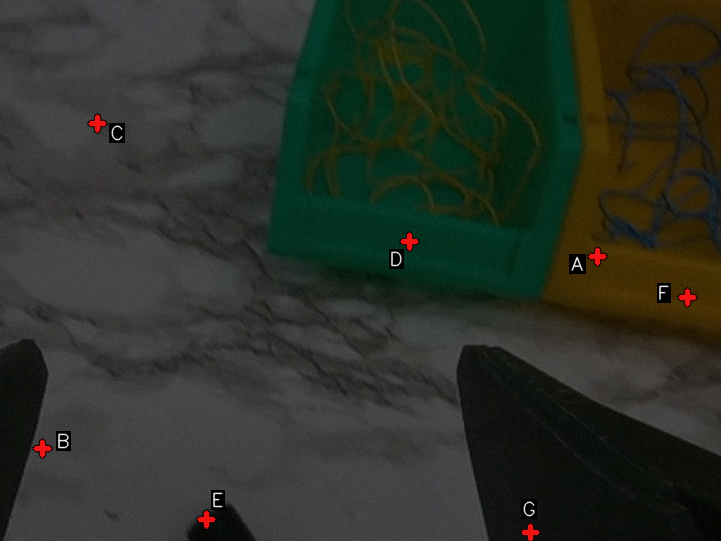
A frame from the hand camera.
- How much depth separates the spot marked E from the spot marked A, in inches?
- About 2.5 inches.
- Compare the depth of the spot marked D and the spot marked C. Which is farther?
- the spot marked C
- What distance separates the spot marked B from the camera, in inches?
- Approximately 10.6 inches.
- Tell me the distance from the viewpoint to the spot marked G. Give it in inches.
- Around 4.6 inches.
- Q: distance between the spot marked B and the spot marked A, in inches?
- Approximately 9.4 inches.
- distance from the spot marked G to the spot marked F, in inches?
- That's roughly 9.2 inches.
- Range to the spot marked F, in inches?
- 12.6 inches, roughly.
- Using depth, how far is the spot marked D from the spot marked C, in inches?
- The distance is about 7.3 inches.
